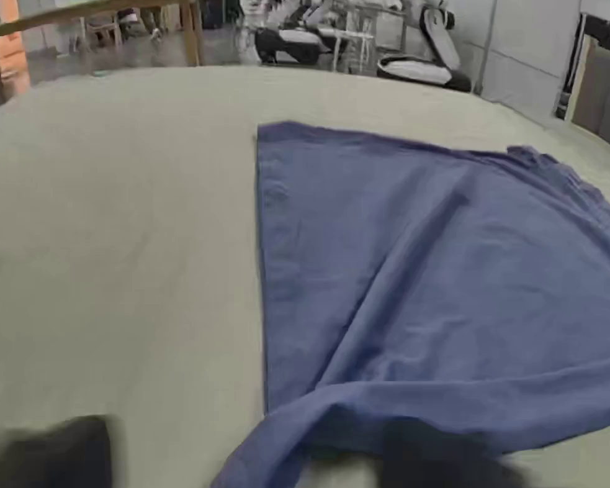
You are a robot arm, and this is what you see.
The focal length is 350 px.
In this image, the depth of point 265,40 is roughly 325 cm.
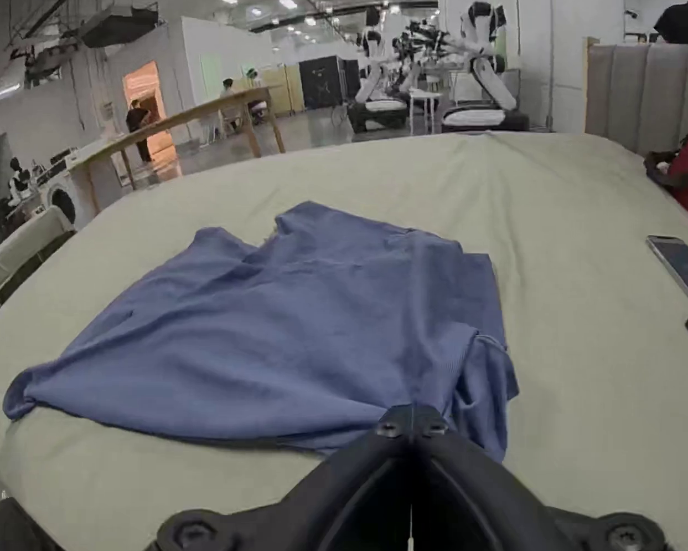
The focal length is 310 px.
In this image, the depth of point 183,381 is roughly 24 cm.
